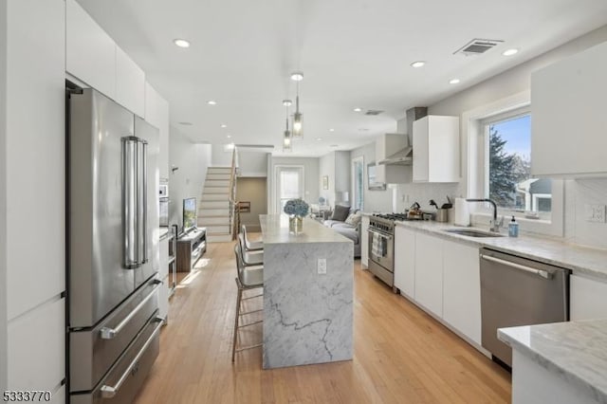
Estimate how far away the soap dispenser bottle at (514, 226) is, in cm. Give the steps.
Edges: (513, 215), (513, 237)
Actual size ≈ 20.2 cm
Size in pixels = 237 − 215 = 22 px
Focal length ≈ 300 px
Depth = focal length × actual size / size in pixels = 300 × 20.2 / 22 = 275.5 cm
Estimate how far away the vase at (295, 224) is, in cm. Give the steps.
Edges: (296, 215), (296, 234)
Actual size ≈ 18.1 cm
Size in pixels = 234 − 215 = 19 px
Depth = focal length × actual size / size in pixels = 300 × 18.1 / 19 = 285.8 cm
